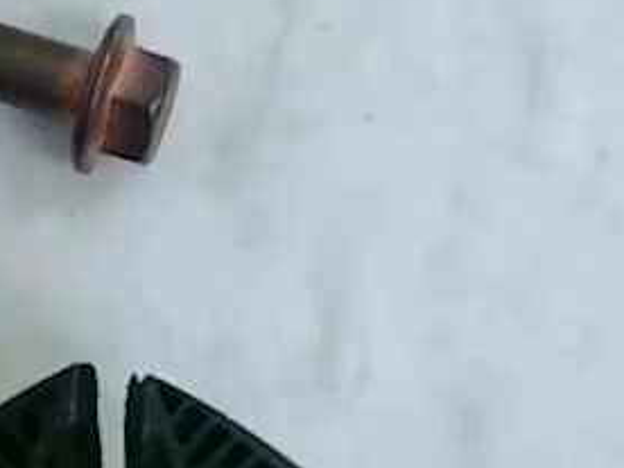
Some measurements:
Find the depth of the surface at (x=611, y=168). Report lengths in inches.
It's about 5.8 inches away.
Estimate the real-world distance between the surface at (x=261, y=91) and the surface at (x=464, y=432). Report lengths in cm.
That's roughly 5.3 centimeters.
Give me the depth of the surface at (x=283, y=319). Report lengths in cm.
Its depth is about 13.6 centimeters.
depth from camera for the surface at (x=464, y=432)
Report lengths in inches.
5.4 inches.
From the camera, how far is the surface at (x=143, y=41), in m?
0.138 meters or so.
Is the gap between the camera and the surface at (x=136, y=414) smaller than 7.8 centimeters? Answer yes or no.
No
